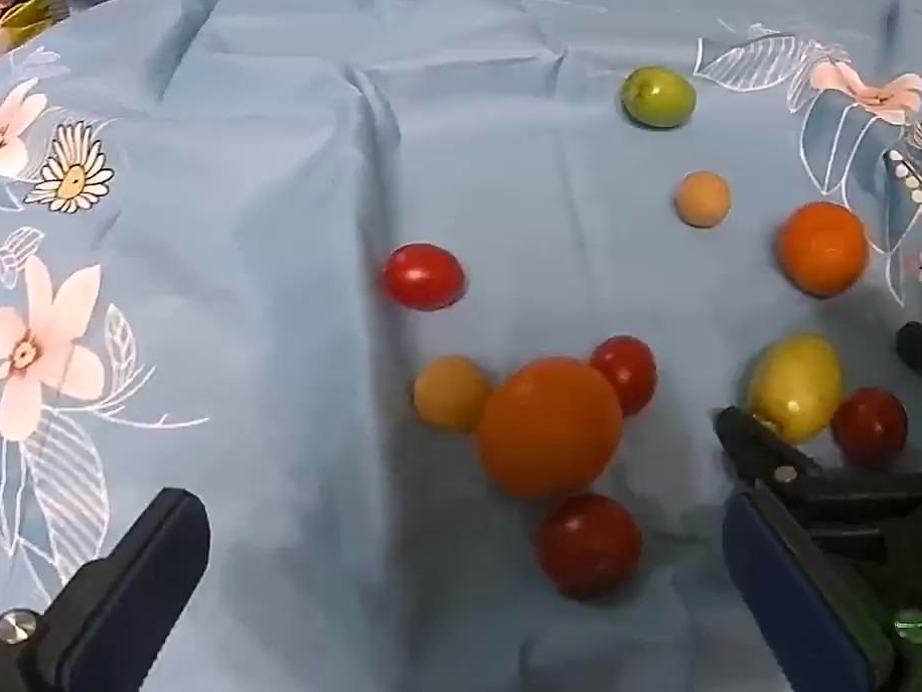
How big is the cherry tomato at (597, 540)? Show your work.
Physical size ≈ 2.9 cm
Edges: (544, 571), (633, 520)
Size in pixels = sqrt((633 - 544)^2 + (571 - 520)^2) = 103 px
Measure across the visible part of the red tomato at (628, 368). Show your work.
Physical size ≈ 2.6 cm
Edges: (608, 339), (650, 400)
Size in pixels = sqrt((650 - 608)^2 + (400 - 339)^2) = 74 px
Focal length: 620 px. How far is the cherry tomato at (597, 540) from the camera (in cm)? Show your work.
Depth = focal length * physical size / size in pixels = 620 * 2.9 / 103 = 17.5 cm
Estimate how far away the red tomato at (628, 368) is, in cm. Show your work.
Depth = focal length * physical size / size in pixels = 620 * 2.6 / 74 = 21.8 cm
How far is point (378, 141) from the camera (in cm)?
28.8
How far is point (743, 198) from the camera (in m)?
0.284
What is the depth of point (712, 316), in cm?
24.2
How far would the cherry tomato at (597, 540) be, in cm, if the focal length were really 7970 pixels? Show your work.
Depth = focal length * physical size / size in pixels = 7970 * 2.9 / 103 = 224.4 cm
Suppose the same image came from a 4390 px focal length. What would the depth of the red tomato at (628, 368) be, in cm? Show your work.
Depth = focal length * physical size / size in pixels = 4390 * 2.6 / 74 = 154.2 cm
